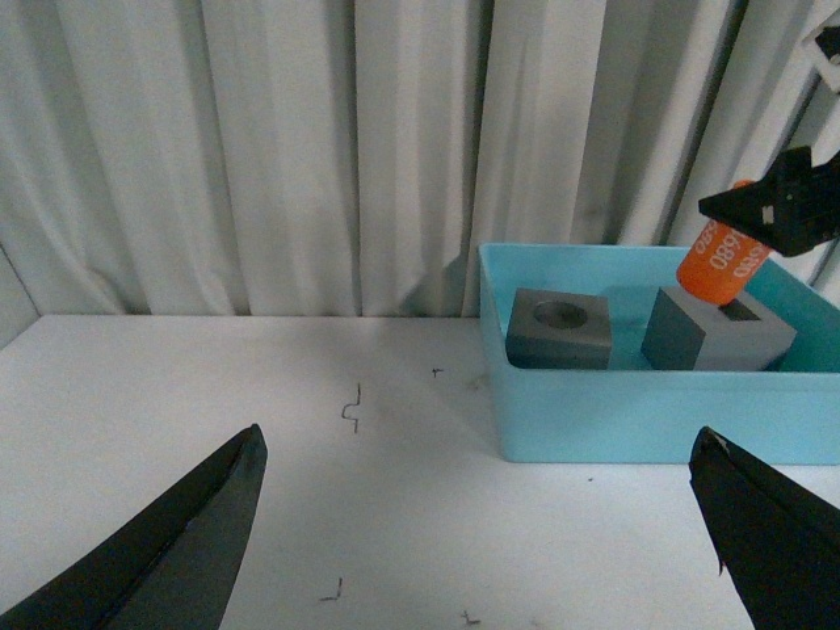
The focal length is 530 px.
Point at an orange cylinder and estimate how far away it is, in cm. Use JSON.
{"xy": [722, 261], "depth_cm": 33.9}
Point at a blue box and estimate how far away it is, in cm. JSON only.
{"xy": [596, 416], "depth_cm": 40.7}
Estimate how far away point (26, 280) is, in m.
0.61
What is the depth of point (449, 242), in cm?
58.2
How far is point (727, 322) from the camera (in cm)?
47.6
